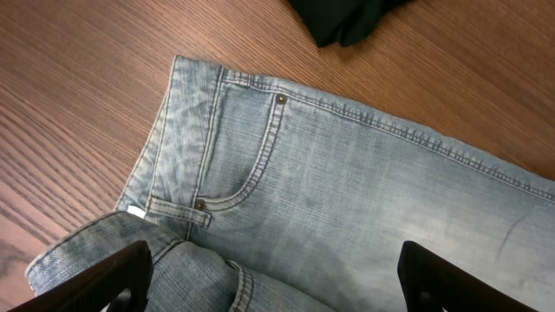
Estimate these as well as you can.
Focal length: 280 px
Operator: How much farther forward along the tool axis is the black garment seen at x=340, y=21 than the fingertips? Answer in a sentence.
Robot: The approach depth from the fingertips to the black garment seen at x=340, y=21 is about 17.0 centimetres.
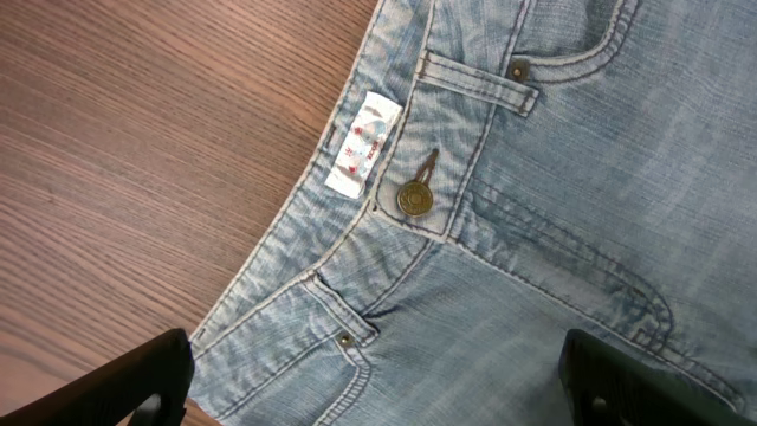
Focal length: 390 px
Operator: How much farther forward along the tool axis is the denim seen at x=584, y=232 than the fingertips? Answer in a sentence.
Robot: The approach depth from the fingertips to the denim seen at x=584, y=232 is about 10.9 centimetres.
